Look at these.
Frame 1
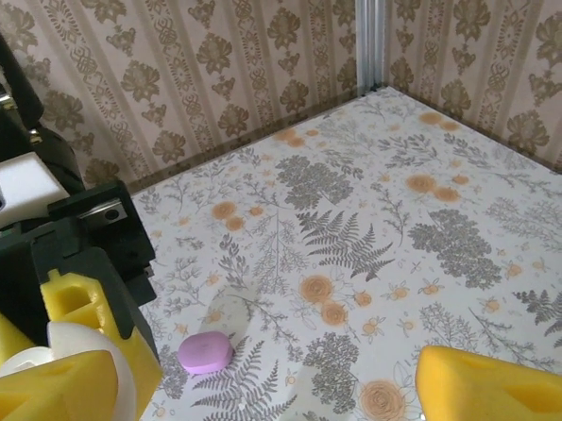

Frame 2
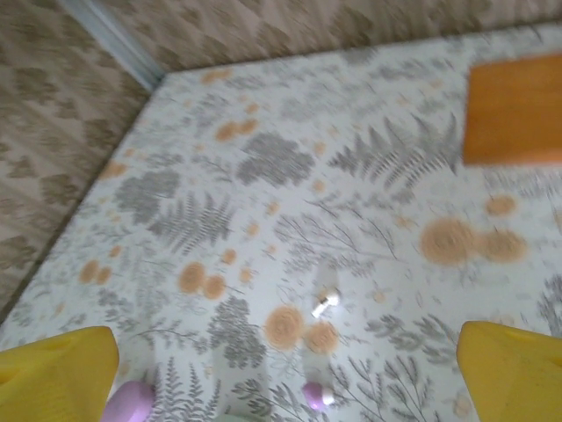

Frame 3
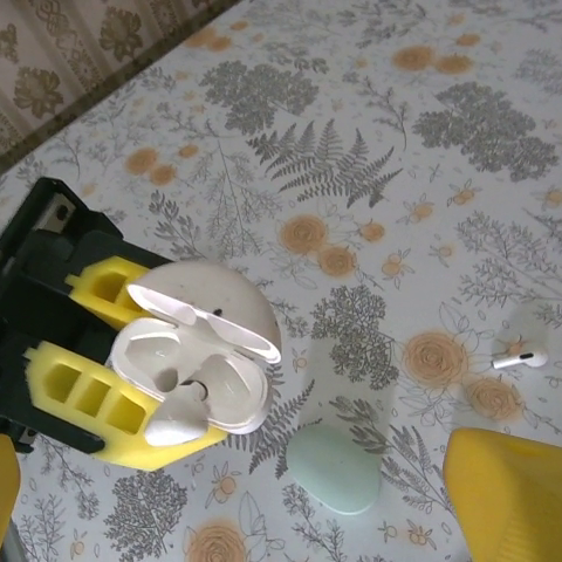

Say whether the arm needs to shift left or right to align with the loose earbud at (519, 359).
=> right
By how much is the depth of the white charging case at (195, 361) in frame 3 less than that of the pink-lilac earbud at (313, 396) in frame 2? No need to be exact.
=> 151 millimeters
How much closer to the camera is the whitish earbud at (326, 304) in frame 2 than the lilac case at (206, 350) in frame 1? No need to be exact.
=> 83 millimeters
